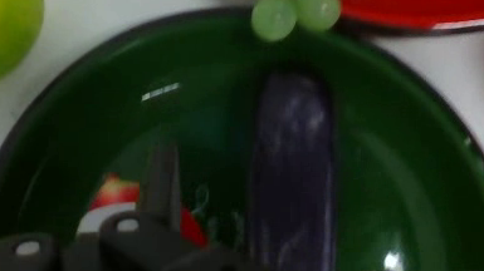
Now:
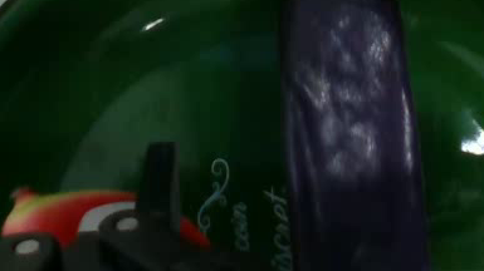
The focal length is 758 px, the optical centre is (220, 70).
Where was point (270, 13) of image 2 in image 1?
[250, 92]
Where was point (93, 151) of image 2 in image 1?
[116, 172]
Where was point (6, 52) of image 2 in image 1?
[70, 95]
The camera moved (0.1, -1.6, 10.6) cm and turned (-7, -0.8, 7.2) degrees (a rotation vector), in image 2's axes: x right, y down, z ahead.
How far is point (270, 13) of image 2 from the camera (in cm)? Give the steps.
In image 1: (250, 92)
Lens distortion: small
Corrected for the turn = (250, 92) rotated by (7, 0.8, -7.2) degrees = (257, -5)
Shift in y = -5 − 13 = -18 px
Pixels from centre = -5 − 70 = -75 px
Depth = (focal length × move down − pixels from centre × move ahead) ÷ shift = (758 × (-1.6) − (-75) × 10.6) ÷ (-18) = (-1212.8 − (-795)) ÷ (-18) = -417.8 ÷ (-18) = 23.2 cm
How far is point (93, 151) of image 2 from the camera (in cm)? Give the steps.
In image 1: (116, 172)
Lens distortion: small
Corrected for the turn = (116, 172) rotated by (7, 0.8, -7.2) degrees = (135, 90)
Shift in y = 90 − 151 = -61 px
Pixels from centre = 90 − 70 = 20 px
Depth = (focal length × move down − pixels from centre × move ahead) ÷ shift = (758 × (-1.6) − 20 × 10.6) ÷ (-61) = (-1212.8 − 212) ÷ (-61) = -1424.8 ÷ (-61) = 23.4 cm
